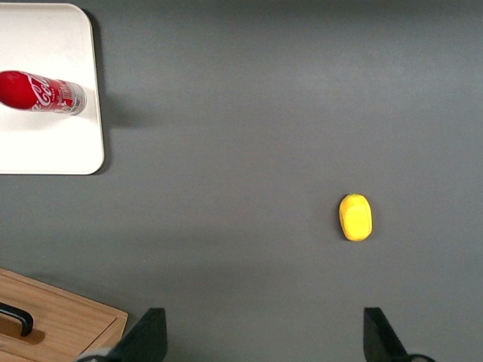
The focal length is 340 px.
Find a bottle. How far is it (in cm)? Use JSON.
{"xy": [23, 90], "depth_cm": 43.0}
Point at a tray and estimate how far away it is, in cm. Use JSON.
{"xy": [45, 37], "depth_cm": 53.2}
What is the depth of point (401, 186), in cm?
57.7
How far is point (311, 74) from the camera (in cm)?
54.2
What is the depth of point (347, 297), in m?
0.618
